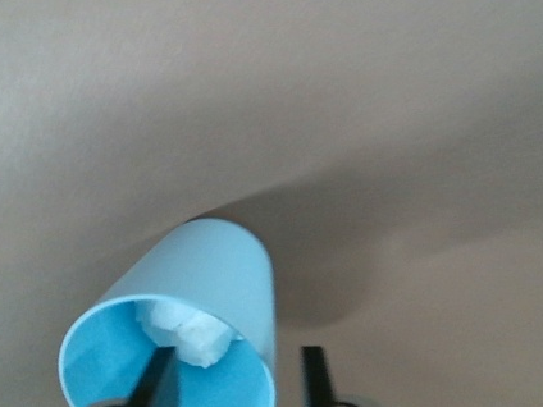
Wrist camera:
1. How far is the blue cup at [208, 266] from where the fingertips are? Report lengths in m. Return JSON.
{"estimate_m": 0.036}
